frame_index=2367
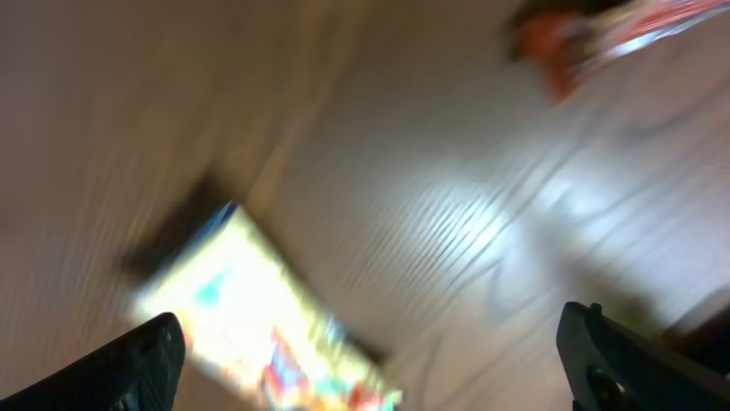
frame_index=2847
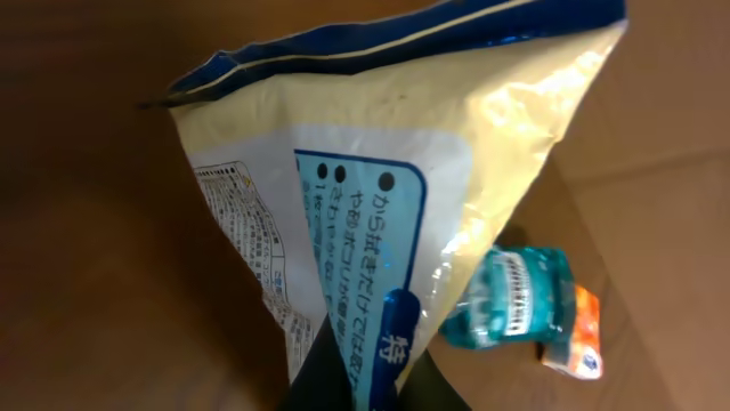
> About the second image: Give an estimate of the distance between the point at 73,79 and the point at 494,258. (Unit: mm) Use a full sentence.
The direct distance between the point at 73,79 and the point at 494,258 works out to 256 millimetres.
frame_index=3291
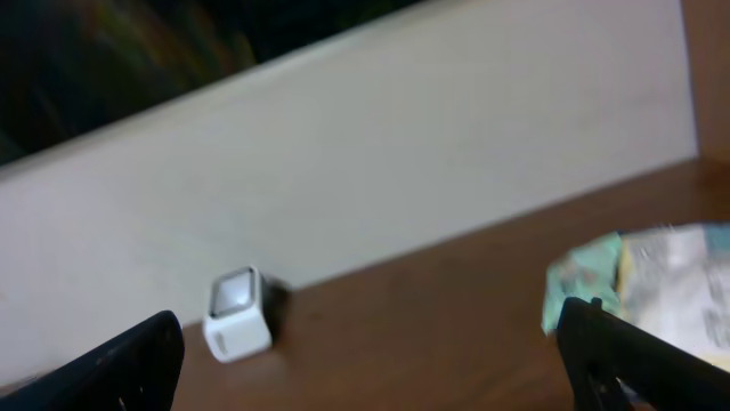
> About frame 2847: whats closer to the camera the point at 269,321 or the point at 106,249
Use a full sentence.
Out of the point at 269,321 and the point at 106,249, closest to the camera is the point at 106,249.
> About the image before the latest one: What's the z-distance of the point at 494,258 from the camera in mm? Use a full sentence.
Looking through the camera, the point at 494,258 is about 254 millimetres away.
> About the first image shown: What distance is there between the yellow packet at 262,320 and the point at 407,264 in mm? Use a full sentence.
The straight-line distance between the yellow packet at 262,320 and the point at 407,264 is 118 millimetres.
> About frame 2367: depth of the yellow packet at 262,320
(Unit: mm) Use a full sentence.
Looking through the camera, the yellow packet at 262,320 is about 273 millimetres away.
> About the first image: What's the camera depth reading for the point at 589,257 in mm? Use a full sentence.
The distance between the camera and the point at 589,257 comes out to 290 millimetres.
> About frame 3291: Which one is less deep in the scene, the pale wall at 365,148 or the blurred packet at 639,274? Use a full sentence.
Comparing the pale wall at 365,148 with the blurred packet at 639,274, the nearer to the camera is the blurred packet.
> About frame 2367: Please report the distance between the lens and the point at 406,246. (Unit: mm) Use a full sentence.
Along the camera's viewing axis, the point at 406,246 is 289 millimetres out.
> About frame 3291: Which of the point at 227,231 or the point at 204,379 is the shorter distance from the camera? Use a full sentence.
Looking at the point at 227,231 and the point at 204,379, what sits nearer the lens is the point at 204,379.
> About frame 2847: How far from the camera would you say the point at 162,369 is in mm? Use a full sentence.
The point at 162,369 has a depth from the camera of 161 millimetres.
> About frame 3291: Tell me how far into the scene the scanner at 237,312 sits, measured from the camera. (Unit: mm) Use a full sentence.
Measured from the camera, the scanner at 237,312 is 529 millimetres away.
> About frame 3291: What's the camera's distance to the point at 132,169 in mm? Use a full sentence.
Along the camera's viewing axis, the point at 132,169 is 608 millimetres out.
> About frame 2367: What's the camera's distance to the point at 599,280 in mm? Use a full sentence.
Looking through the camera, the point at 599,280 is about 299 millimetres away.
